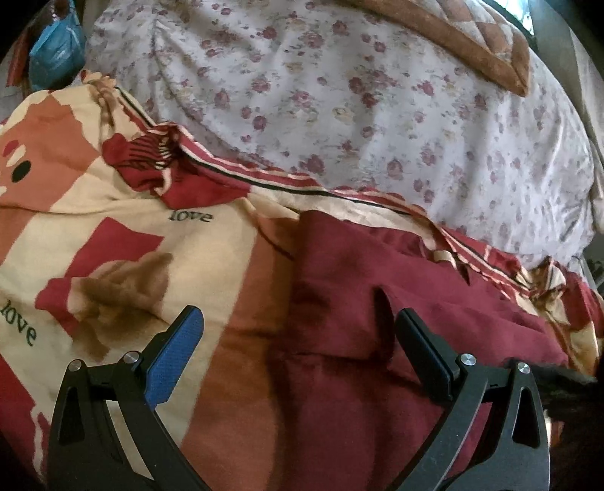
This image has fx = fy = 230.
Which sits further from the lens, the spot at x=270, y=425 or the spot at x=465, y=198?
the spot at x=465, y=198

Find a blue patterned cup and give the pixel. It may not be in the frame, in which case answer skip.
skip

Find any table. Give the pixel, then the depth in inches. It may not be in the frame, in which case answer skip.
skip

